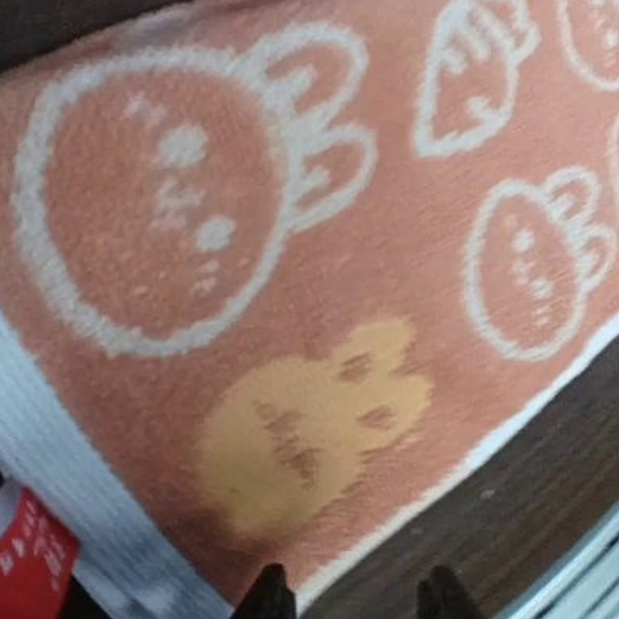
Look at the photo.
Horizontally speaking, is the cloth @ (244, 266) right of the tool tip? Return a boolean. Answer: False
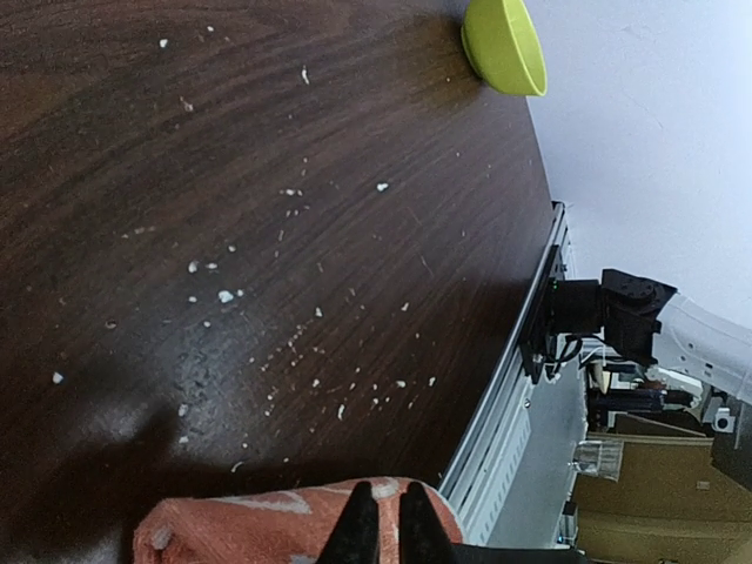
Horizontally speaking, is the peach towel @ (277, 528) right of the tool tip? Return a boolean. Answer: False
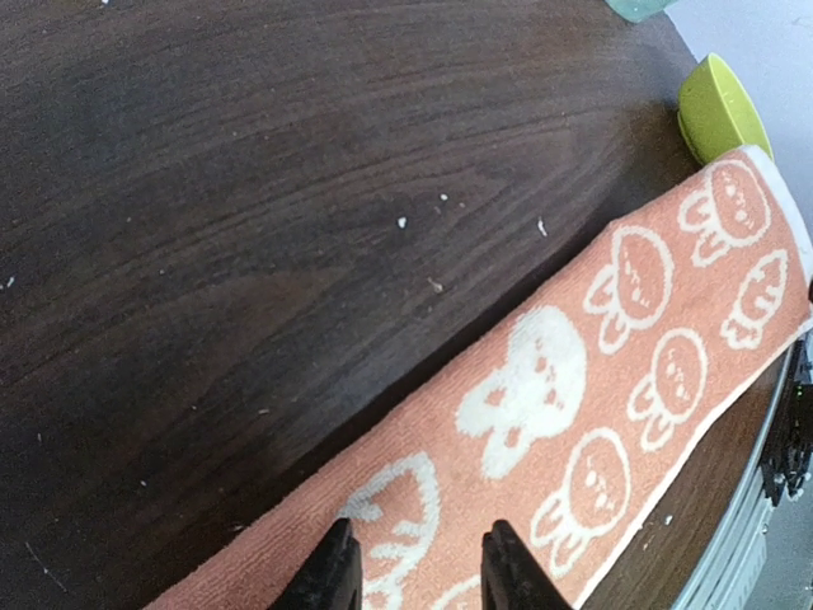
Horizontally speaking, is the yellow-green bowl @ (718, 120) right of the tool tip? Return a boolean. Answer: True
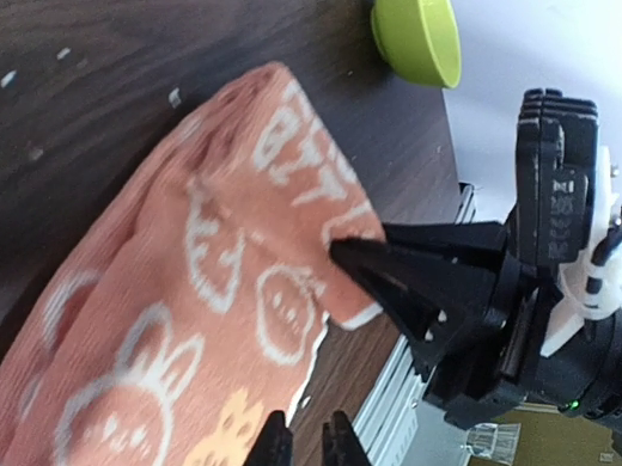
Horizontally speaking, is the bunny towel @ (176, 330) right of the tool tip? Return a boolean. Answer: False
